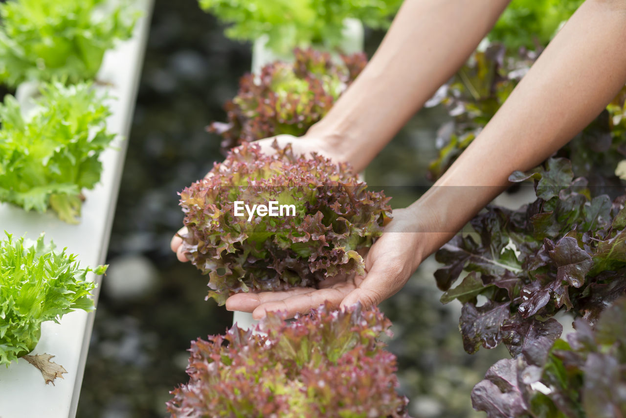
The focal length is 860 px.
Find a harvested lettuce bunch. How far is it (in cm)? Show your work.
Pixel: (285, 236)
Opposite edges: (183, 236), (390, 209)
Apparent span = sqrt((390 - 183)^2 + (236 - 209)^2) = 209 px
True span: about 18.0 cm
Distance from the camera = focal length * true span / apparent span = 860 * 18.0 / 209 = 74.1 cm
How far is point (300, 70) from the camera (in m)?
1.007
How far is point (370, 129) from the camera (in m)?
0.893
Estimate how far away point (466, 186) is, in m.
0.790
